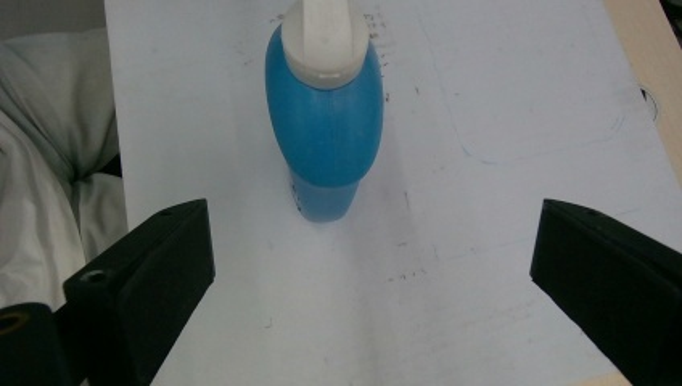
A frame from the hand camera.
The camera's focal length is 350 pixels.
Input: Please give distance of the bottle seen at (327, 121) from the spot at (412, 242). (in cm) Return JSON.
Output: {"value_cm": 19}
